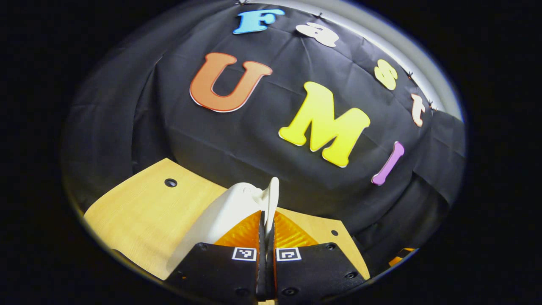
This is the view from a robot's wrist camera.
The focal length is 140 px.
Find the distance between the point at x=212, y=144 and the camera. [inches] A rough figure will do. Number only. 19
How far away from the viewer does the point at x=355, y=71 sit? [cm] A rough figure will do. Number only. 41
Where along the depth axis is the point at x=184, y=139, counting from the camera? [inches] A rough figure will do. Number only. 19
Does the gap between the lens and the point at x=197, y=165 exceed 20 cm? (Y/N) Y.
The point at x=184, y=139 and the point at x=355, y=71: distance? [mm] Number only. 843
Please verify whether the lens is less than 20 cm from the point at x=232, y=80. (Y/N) N.
